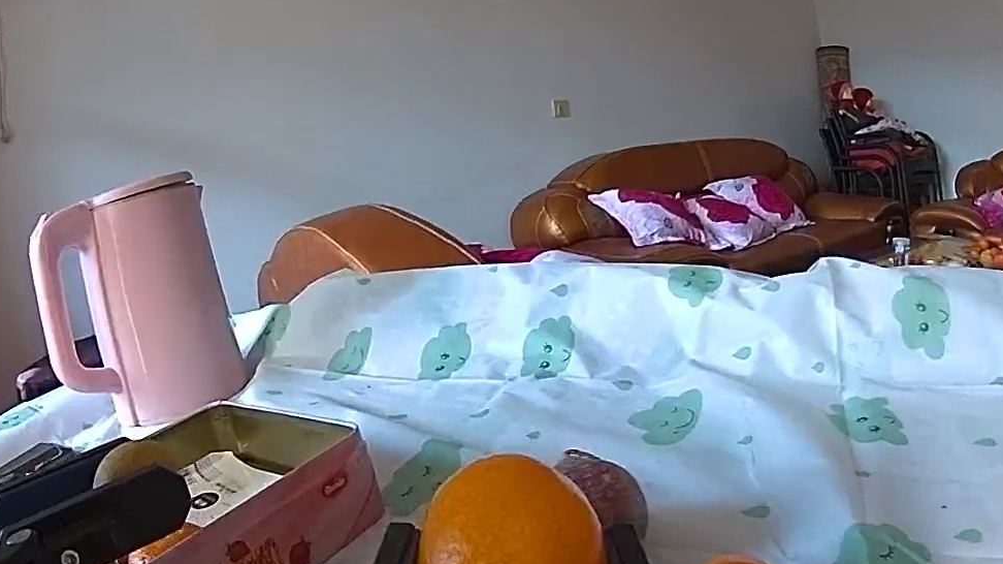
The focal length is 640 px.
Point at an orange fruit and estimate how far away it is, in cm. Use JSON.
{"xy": [511, 559], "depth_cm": 9.9}
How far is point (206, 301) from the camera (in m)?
0.54
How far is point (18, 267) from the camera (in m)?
1.86
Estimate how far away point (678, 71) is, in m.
3.27
